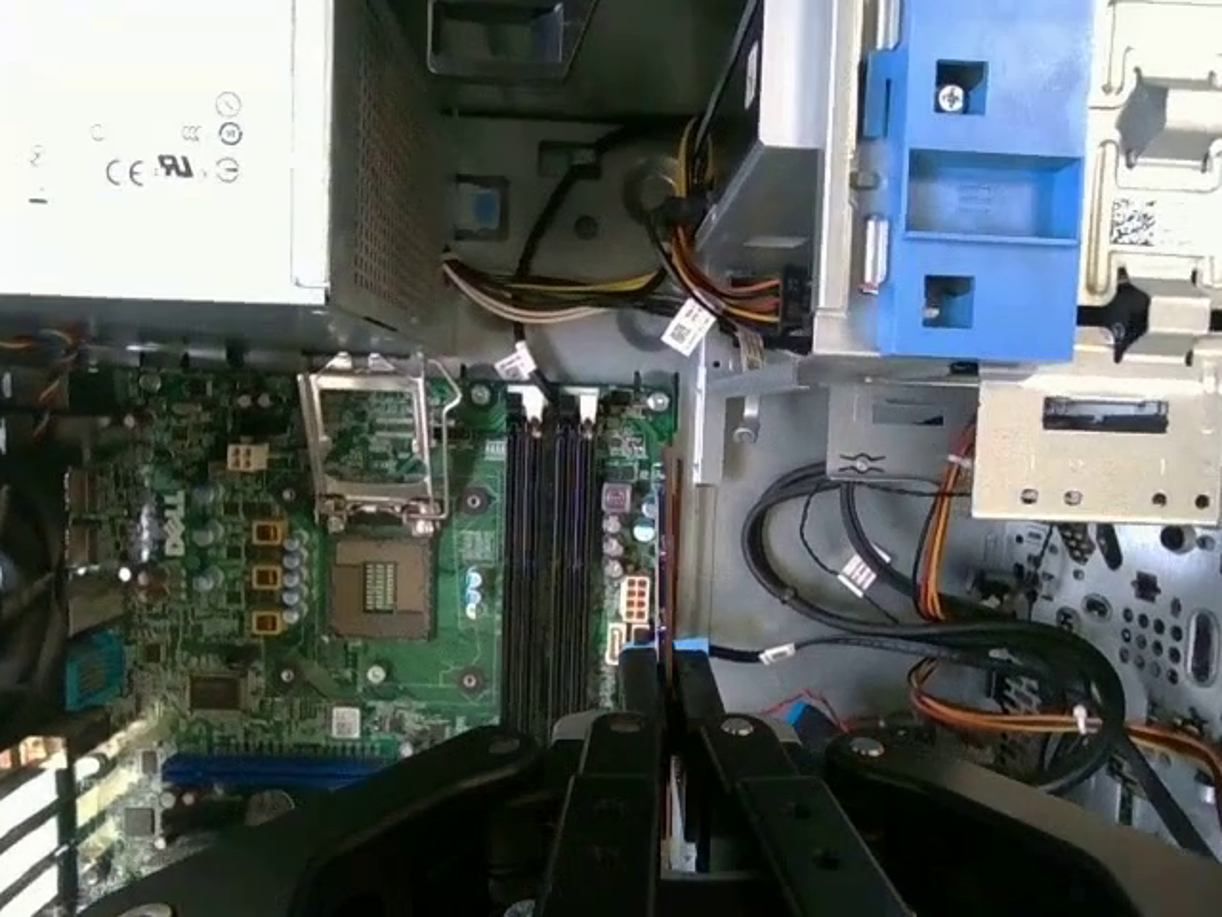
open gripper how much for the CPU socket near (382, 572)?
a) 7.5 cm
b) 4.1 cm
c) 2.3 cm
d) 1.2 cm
b)
